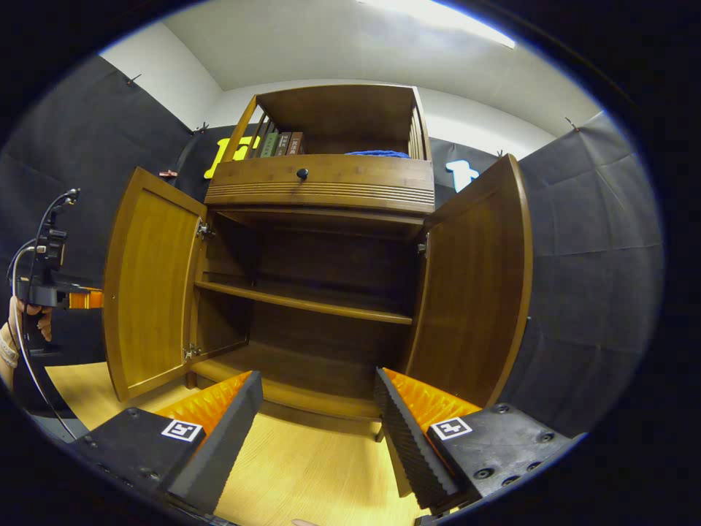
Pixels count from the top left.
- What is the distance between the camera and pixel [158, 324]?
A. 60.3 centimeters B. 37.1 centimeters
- B
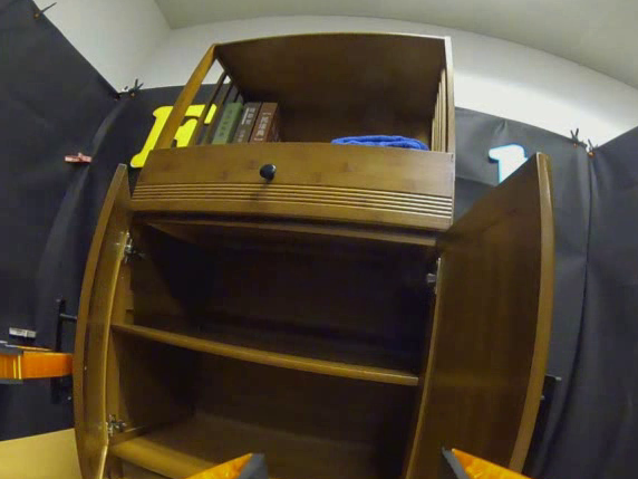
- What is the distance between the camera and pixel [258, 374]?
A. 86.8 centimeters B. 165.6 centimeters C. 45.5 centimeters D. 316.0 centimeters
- A
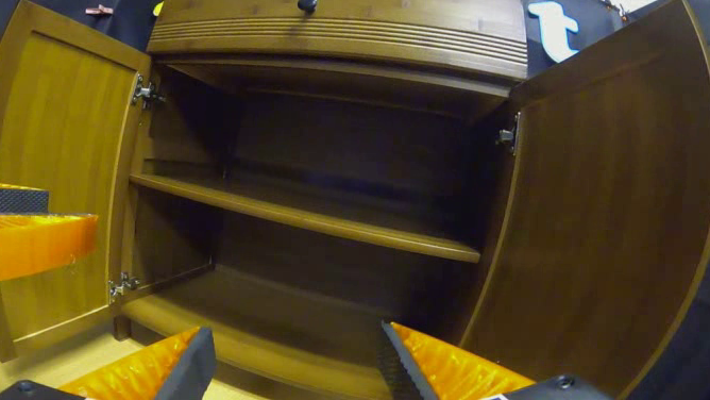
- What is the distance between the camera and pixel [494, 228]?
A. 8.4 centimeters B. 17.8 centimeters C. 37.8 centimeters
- C
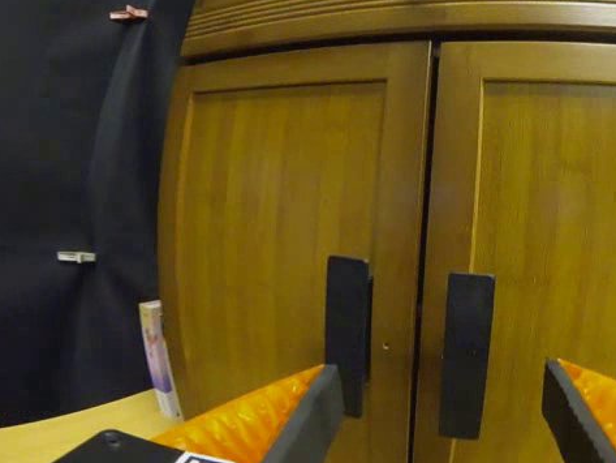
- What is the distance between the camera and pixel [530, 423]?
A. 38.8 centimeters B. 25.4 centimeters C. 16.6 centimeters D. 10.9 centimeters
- B
